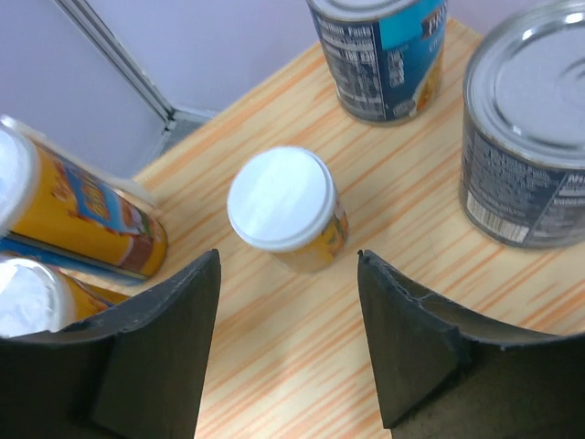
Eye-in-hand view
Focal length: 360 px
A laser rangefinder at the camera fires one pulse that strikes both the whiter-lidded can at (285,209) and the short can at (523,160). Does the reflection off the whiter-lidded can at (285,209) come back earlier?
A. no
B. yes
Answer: A.
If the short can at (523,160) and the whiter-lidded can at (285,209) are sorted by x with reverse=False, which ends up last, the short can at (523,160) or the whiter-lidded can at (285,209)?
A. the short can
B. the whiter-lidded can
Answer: A.
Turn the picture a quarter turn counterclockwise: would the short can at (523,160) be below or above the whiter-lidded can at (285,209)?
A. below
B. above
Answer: B.
